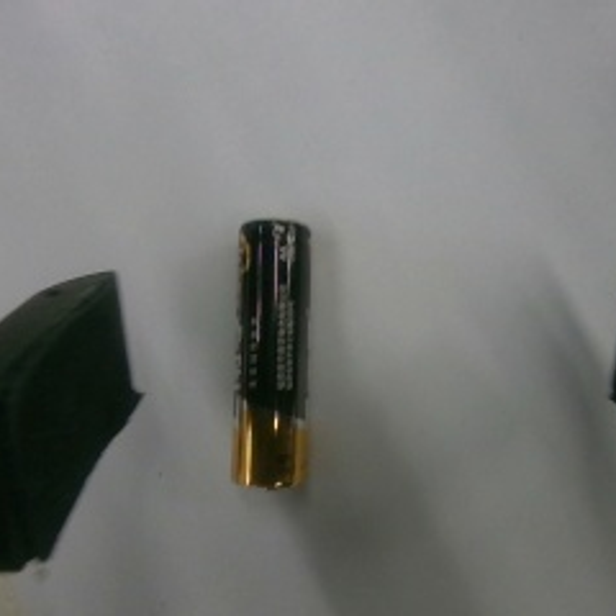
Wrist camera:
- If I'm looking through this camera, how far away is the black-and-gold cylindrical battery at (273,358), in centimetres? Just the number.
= 10.3
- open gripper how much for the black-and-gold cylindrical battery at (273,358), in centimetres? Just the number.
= 1.2
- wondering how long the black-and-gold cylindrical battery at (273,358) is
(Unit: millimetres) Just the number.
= 50
